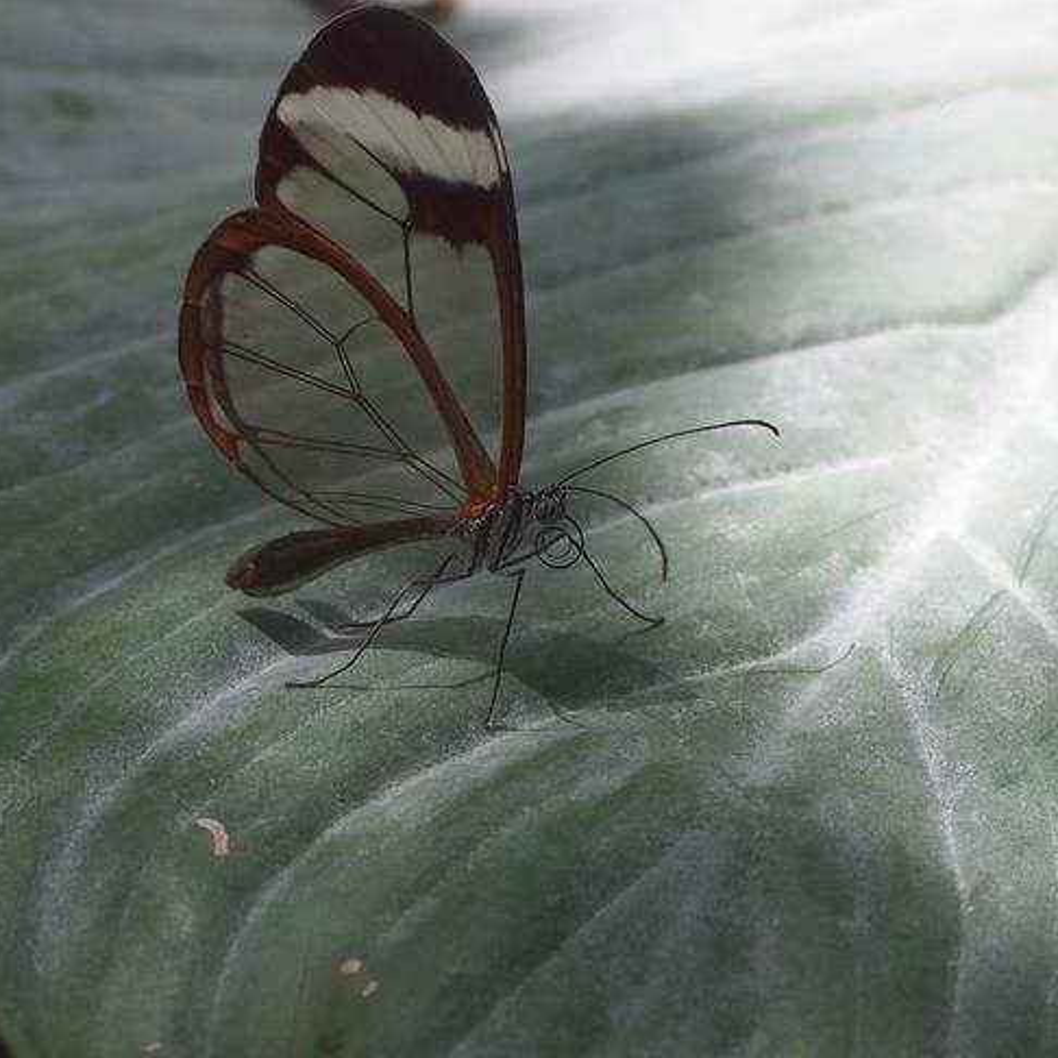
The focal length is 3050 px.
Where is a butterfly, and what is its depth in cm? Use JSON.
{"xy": [382, 334], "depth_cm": 18.2}
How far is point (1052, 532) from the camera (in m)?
0.165
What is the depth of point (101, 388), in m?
0.185
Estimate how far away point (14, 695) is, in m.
0.162
